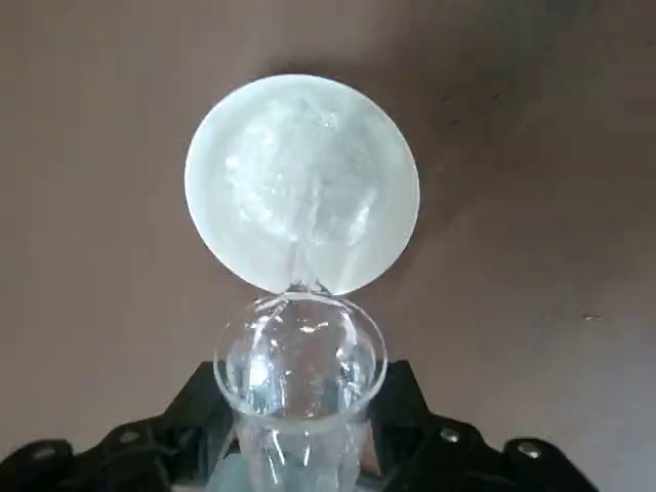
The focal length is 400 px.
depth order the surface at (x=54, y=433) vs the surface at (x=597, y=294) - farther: The surface at (x=54, y=433)
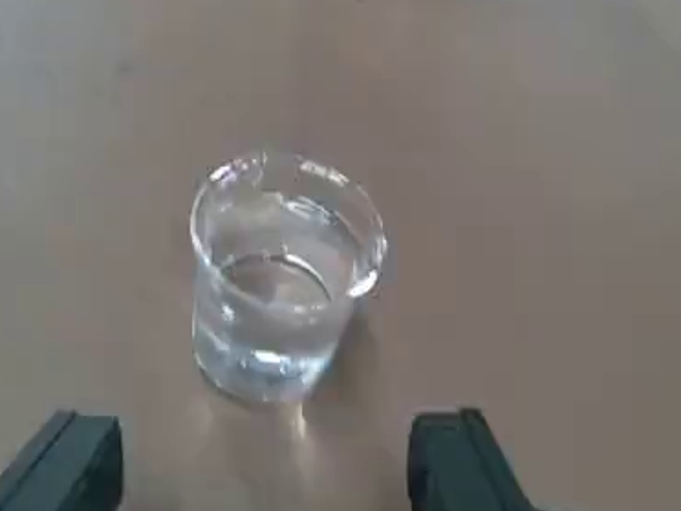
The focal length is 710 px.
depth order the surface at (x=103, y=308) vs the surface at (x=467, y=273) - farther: The surface at (x=467, y=273)
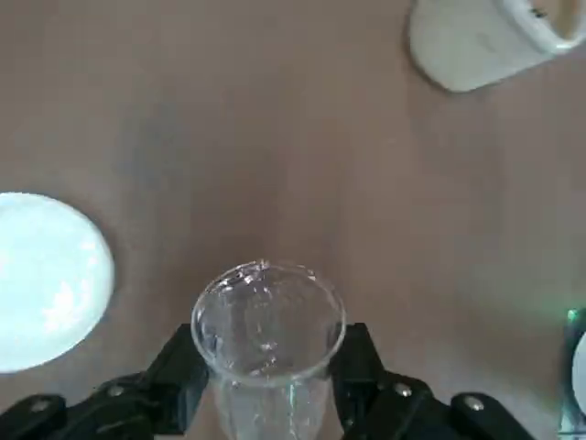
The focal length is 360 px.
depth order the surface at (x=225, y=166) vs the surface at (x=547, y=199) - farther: The surface at (x=547, y=199)
